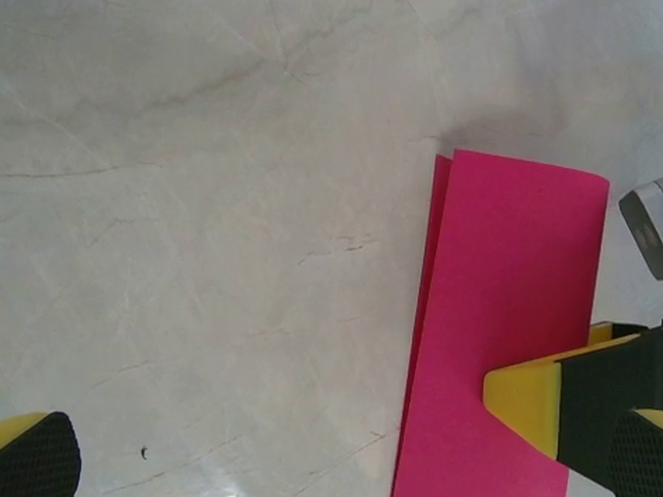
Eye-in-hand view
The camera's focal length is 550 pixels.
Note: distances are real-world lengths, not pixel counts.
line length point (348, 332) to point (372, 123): 3.2 inches
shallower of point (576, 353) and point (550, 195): point (576, 353)
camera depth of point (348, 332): 8.4 inches
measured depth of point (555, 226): 9.5 inches
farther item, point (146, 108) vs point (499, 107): point (499, 107)
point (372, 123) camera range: 8.5 inches
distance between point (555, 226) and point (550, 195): 0.5 inches
